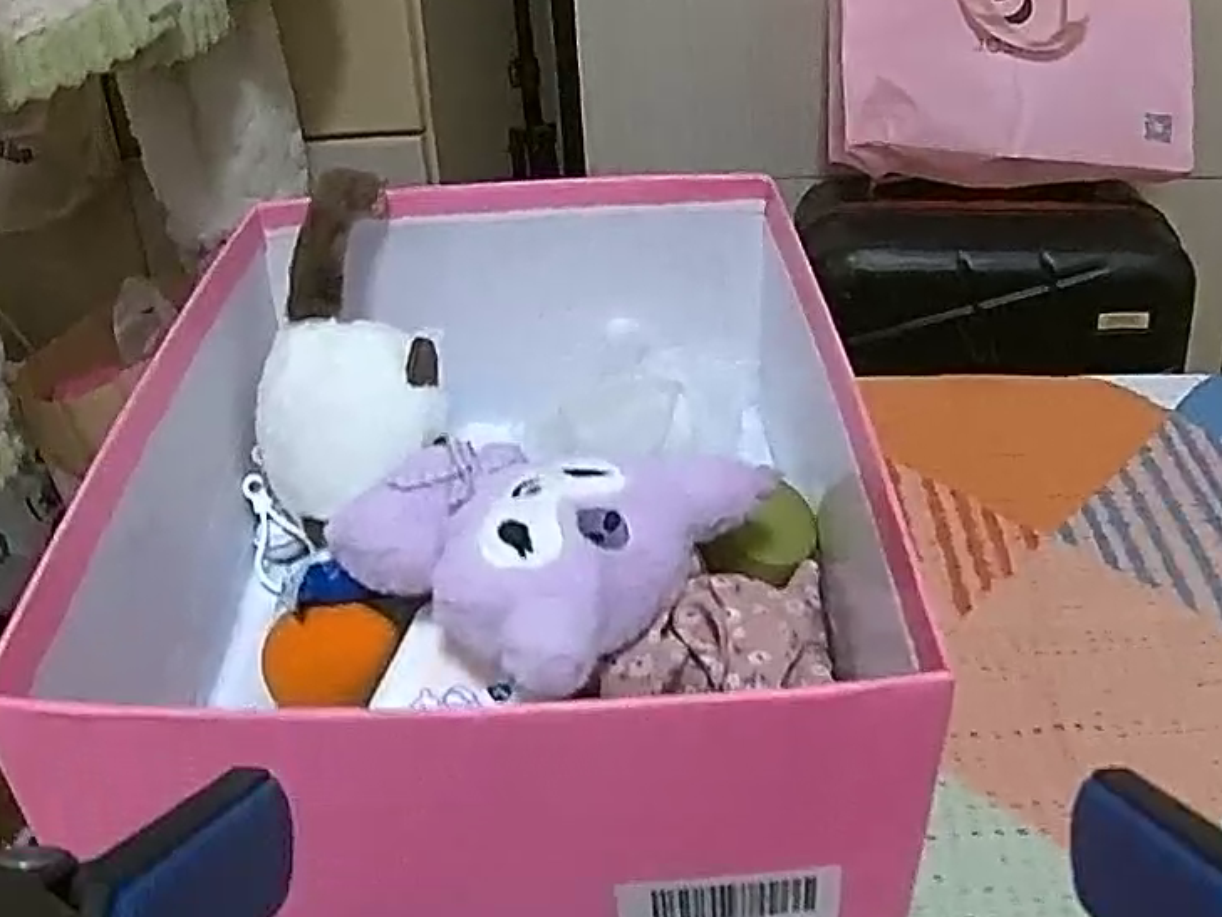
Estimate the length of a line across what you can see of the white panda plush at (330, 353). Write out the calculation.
Real size ≈ 5.8 cm
Opposite edges: (264, 366), (423, 335)
Size in the image = sqrt((423 - 264)^2 + (366 - 335)^2) = 162 px
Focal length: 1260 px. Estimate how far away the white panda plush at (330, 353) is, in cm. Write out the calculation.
Distance = focal length * real size / size in the image = 1260 * 5.8 / 162 = 45.1 cm
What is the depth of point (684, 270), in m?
0.482
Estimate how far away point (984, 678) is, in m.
0.393
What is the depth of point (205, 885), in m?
0.115
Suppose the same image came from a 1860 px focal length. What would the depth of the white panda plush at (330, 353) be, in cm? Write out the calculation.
Distance = focal length * real size / size in the image = 1860 * 5.8 / 162 = 66.6 cm
